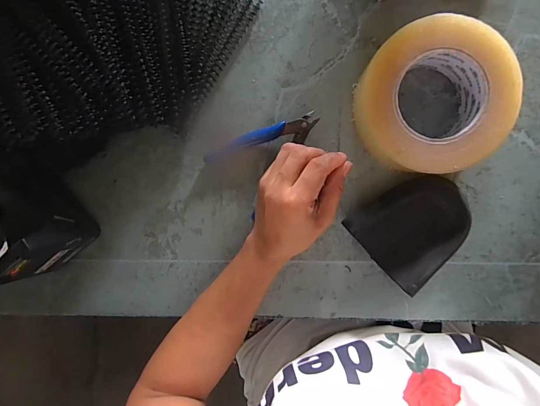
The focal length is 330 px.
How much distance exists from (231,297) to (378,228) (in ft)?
0.53

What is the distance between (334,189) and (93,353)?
60.63 inches

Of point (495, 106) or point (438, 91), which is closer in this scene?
point (495, 106)

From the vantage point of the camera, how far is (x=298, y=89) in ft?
1.12

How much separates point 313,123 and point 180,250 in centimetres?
20.0

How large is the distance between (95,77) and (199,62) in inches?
3.94

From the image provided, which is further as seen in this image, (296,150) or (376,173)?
(376,173)

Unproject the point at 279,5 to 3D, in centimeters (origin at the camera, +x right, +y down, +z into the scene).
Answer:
(1.0, -19.9, 33.3)

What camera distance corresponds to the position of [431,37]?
28.0 centimetres

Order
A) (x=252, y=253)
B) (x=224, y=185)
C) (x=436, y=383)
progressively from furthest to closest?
(x=224, y=185), (x=252, y=253), (x=436, y=383)

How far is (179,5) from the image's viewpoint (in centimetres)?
33.1

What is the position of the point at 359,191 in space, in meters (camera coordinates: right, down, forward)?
(0.095, -0.012, 0.347)

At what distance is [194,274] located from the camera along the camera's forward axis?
37.0 cm

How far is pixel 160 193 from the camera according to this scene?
14.27 inches

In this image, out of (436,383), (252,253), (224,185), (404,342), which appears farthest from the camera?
(224,185)

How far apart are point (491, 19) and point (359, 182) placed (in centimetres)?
19.8

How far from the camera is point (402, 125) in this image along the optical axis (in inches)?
11.40

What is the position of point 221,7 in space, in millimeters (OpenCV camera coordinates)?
(-49, -198, 334)

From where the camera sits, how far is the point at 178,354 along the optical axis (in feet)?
1.07

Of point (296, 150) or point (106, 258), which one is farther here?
point (106, 258)

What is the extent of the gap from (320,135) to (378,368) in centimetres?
22.0

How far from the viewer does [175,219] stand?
365 millimetres

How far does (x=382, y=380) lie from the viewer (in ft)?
0.87
